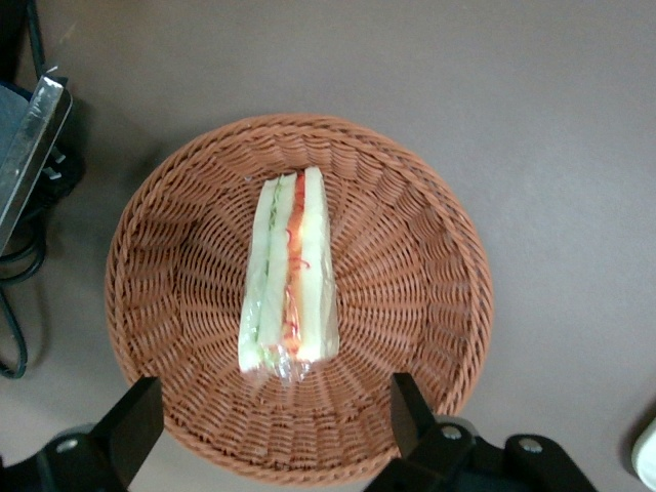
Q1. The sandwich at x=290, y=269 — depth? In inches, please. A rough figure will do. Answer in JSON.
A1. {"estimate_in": 10}

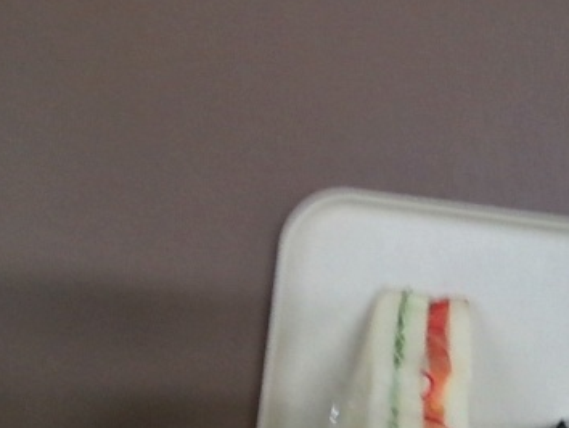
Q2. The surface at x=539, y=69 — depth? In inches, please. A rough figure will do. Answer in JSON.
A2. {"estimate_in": 13}

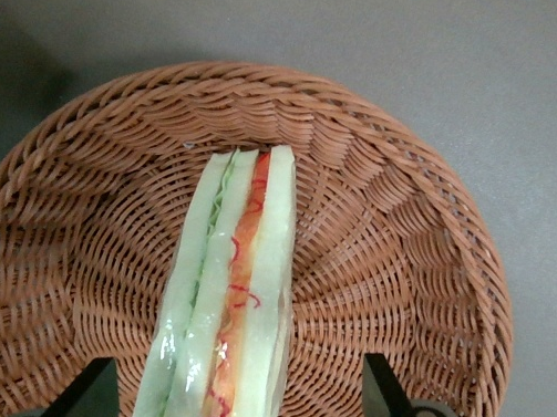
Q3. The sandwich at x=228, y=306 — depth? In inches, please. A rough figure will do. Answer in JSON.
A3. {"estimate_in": 7}

